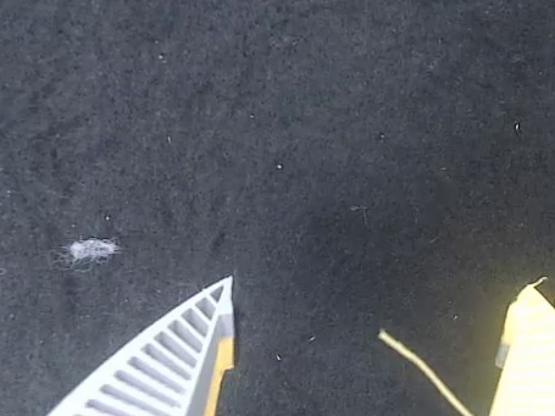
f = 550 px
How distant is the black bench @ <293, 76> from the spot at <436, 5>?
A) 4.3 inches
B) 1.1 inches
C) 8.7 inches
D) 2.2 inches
D
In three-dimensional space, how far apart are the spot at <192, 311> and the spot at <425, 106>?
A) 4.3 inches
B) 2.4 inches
A
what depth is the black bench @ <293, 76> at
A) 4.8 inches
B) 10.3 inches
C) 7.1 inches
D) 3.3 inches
C
